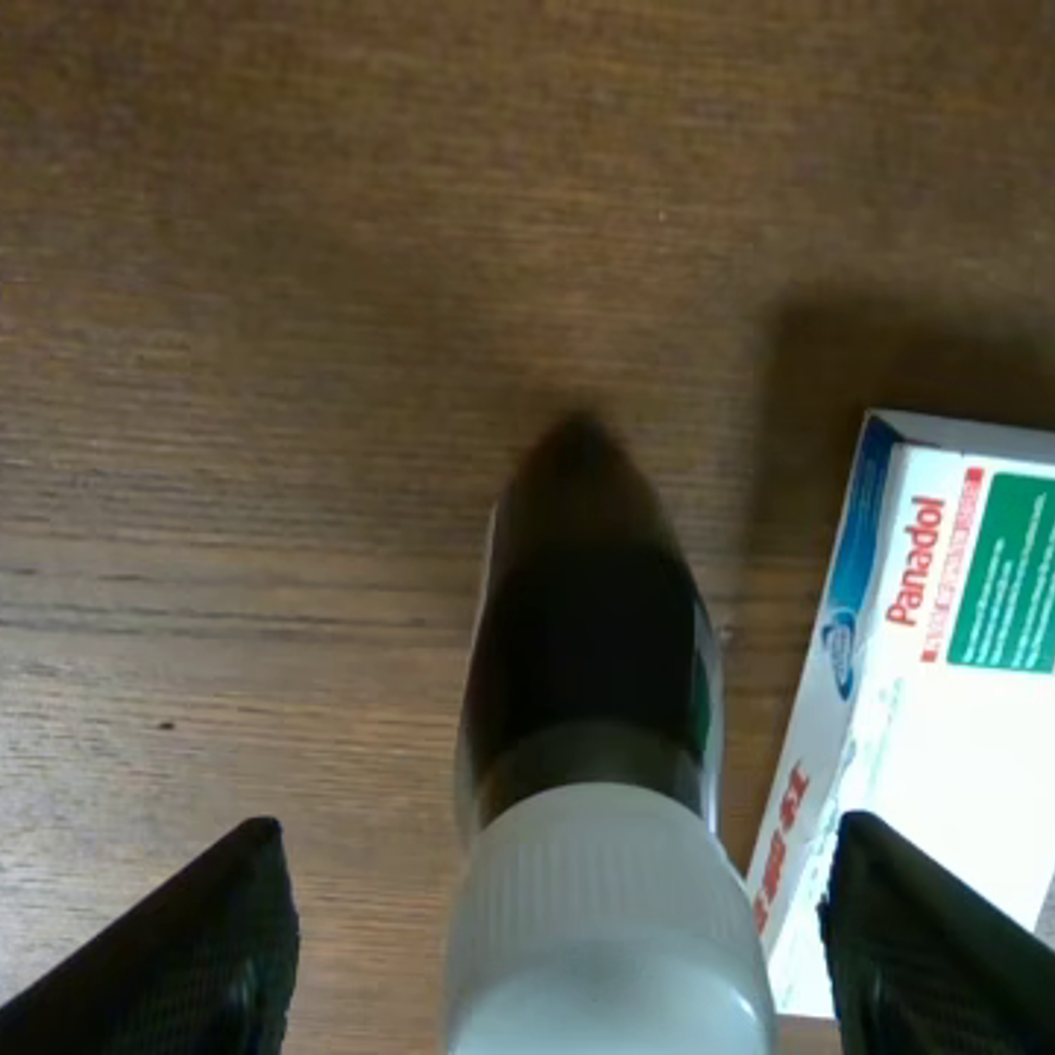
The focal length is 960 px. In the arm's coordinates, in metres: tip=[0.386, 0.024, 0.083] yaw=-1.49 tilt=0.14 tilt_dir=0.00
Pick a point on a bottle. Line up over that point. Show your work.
Bottle: pixel (608, 962)
Where the gripper would land: (558, 867)
Error right in the image: about 0.004 m
Error up in the image: about 0.007 m (as if seen from straight overhead; perspective puts the point's pixel below the landing spot)
Image right, in the arm's axes = (cos(yaw), sin(yaw)) = (cos(-1.49), sin(-1.49)) = (0.081, -0.997)
Image up, in the arm's axes = (-sin(yaw), cos(yaw)) = (0.997, 0.081)
Move = error right * image right + error up * image up = 0.004 * (0.081, -0.997) + 0.007 * (0.997, 0.081) = (0.007, -0.003) m
New position = tip + move = (0.386, 0.024) + (0.007, -0.003) = (0.393, 0.021) m
Distance to move = sqrt(0.007^2 + (-0.003)^2) = 0.008 m
Lined up before the move (within 0.02 m)? 0.008 < 0.02, so yes
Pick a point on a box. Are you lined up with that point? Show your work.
Box: pixel (1012, 526)
Where the gripper would land: (558, 867)
Error right in the image: about 0.072 m
Error up in the image: about 0.016 m
Image right, in the arm's axes = (cos(yaw), sin(yaw)) = (cos(-1.49), sin(-1.49)) = (0.081, -0.997)
Image up, in the arm's axes = (-sin(yaw), cos(yaw)) = (0.997, 0.081)
Move = error right * image right + error up * image up = 0.072 * (0.081, -0.997) + 0.016 * (0.997, 0.081) = (0.022, -0.070) m
New position = tip + move = (0.386, 0.024) + (0.022, -0.070) = (0.408, -0.046) m
Distance to move = sqrt(0.022^2 + (-0.070)^2) = 0.073 m
Lined up (within 0.02 m)? 0.073 >= 0.02, so no
